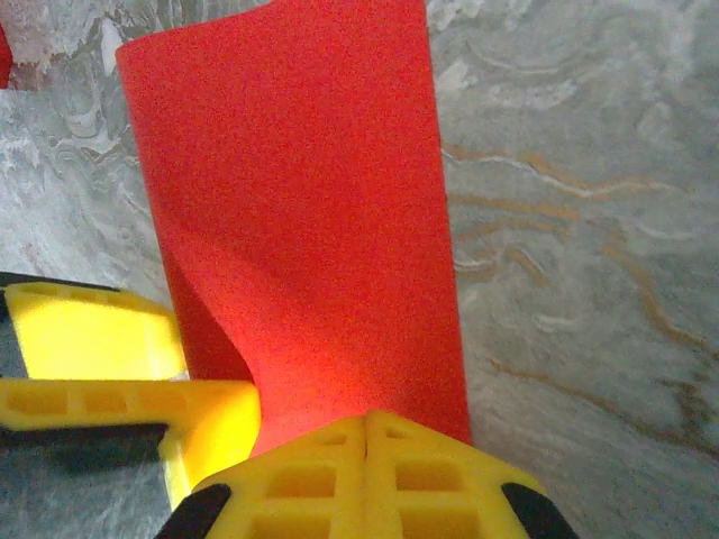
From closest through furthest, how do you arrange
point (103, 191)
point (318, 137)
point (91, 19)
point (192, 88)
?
point (318, 137), point (192, 88), point (91, 19), point (103, 191)

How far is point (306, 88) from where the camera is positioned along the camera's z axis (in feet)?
0.31

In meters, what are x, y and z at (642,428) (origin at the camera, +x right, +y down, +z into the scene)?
(0.044, 0.025, 0.067)

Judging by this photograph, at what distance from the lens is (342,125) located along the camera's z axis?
0.300ft

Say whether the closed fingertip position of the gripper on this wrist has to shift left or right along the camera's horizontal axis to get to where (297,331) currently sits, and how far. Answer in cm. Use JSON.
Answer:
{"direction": "left", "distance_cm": 1.8}

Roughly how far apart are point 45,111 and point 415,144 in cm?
22.4

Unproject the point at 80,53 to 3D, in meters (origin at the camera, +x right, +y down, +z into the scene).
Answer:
(-0.113, -0.087, 0.175)

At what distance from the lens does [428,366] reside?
3.61 inches

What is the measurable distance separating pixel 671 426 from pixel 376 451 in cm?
4.5

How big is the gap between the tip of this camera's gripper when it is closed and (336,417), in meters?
0.02

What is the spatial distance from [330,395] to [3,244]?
0.38 m

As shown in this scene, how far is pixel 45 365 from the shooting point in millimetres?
144

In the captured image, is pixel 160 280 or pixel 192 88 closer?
pixel 192 88

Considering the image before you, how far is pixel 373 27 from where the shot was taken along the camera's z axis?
82 mm

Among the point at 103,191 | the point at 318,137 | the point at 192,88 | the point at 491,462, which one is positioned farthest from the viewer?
the point at 103,191

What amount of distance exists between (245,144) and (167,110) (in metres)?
0.04

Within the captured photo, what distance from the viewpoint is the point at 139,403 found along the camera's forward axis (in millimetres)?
94

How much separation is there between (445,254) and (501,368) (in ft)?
0.08

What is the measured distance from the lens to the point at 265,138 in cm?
10.6

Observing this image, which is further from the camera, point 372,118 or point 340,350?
point 340,350

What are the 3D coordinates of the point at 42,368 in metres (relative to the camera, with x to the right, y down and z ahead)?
(-0.105, 0.033, 0.144)

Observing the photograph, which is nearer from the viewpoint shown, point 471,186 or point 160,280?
point 471,186

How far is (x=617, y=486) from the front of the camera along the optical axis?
7.2cm

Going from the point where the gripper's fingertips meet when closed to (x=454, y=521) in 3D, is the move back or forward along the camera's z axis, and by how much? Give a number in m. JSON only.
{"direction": "back", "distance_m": 0.034}

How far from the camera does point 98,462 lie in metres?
0.08

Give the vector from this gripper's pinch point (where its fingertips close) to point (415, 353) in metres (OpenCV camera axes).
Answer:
(0.010, -0.018, 0.000)

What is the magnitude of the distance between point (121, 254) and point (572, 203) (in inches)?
7.32
